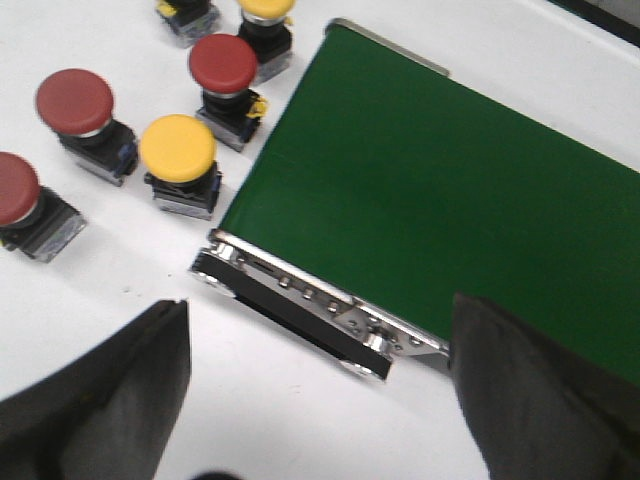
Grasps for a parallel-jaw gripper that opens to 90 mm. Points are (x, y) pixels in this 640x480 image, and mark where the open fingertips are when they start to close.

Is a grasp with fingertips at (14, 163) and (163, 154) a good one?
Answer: No

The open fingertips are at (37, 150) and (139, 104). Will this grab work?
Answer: Yes

